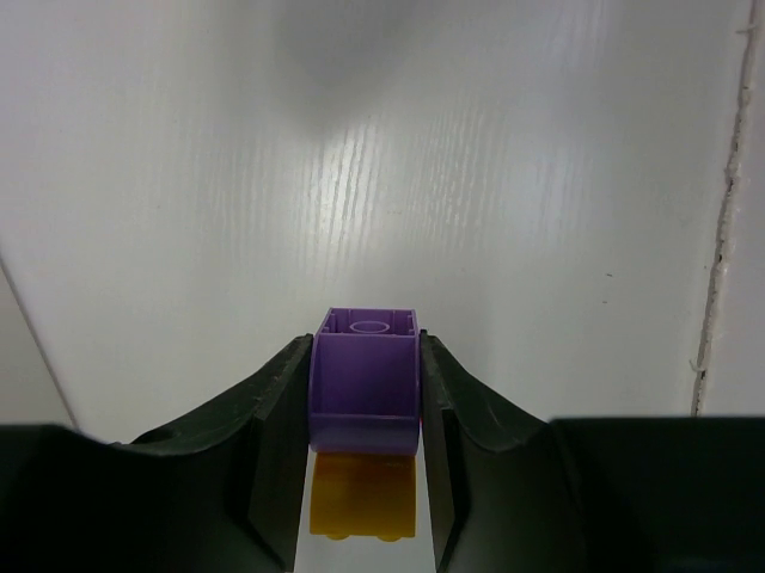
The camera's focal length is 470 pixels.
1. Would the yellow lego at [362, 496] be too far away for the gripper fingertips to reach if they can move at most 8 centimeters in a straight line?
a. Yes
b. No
b.
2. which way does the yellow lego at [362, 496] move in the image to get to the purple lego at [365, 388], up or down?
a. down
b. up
b.
